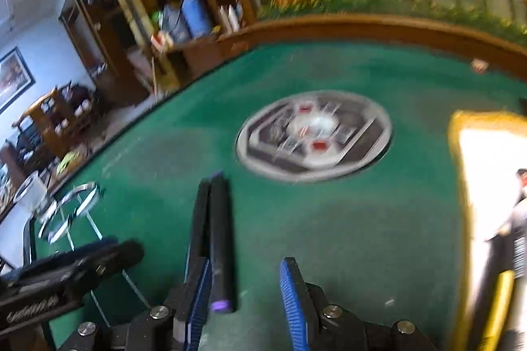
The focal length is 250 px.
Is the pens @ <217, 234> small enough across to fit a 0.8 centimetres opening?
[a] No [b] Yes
[a] No
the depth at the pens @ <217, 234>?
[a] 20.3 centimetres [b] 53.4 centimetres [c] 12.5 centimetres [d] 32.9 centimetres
[a] 20.3 centimetres
